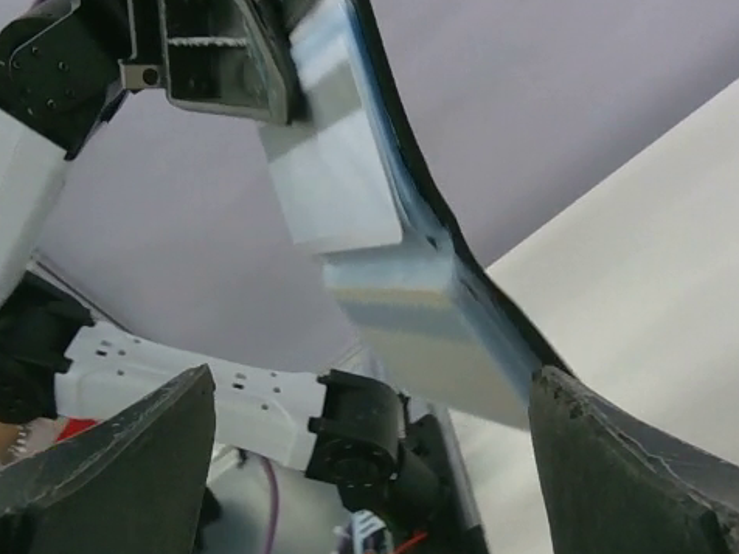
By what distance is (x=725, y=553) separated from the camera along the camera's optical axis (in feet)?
0.212

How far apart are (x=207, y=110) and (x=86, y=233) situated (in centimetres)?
59.3

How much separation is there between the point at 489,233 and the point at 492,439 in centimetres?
30.3

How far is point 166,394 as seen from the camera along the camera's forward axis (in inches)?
4.83

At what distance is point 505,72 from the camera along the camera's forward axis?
724 mm

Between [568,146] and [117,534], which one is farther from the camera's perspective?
[568,146]

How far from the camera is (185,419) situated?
125mm

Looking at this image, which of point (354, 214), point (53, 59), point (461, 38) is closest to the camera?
point (354, 214)

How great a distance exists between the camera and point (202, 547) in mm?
792

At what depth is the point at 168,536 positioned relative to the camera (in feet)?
0.372

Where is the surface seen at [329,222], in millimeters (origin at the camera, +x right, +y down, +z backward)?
(-12, -17, -213)

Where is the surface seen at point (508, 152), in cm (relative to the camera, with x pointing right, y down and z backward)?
(15.8, -14.1, -76.9)

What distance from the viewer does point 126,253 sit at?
792 millimetres

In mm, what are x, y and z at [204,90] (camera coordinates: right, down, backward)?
(-62, -70, -255)

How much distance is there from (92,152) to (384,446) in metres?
0.465

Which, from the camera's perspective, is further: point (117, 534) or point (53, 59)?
point (53, 59)

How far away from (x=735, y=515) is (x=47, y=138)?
392 millimetres

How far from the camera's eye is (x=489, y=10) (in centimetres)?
69.1

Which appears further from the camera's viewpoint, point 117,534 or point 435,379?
point 435,379

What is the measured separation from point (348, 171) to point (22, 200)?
0.293 metres

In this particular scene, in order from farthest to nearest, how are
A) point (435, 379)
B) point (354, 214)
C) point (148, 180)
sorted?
point (148, 180) > point (435, 379) > point (354, 214)

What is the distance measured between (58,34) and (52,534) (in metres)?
0.323

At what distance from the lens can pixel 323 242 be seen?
8.78 inches
